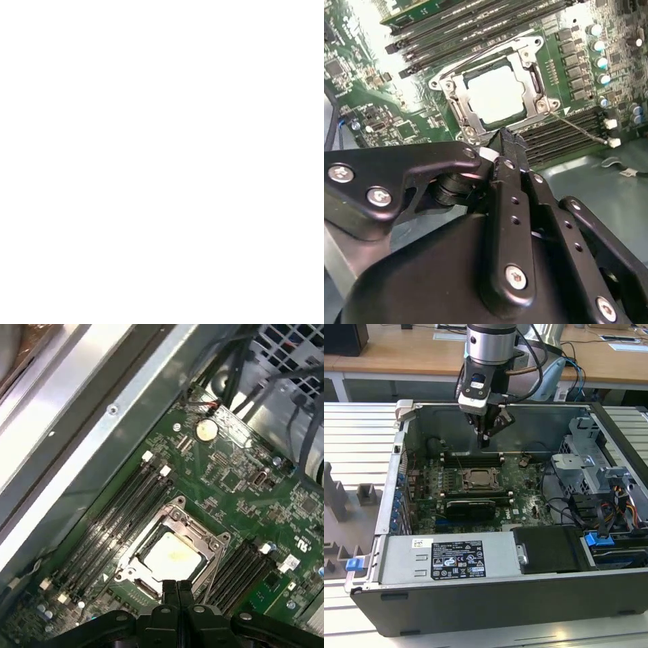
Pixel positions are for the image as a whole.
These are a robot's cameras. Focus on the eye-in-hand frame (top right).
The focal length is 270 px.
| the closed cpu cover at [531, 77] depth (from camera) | 22.4 cm |
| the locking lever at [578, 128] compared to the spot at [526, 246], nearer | the spot at [526, 246] |
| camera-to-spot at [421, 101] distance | 24.2 cm |
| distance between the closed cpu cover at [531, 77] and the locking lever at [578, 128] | 6.8 cm |
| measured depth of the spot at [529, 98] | 23.2 cm |
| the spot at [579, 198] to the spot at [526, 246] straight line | 17.0 cm |
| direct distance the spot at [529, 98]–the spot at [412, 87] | 10.3 cm |
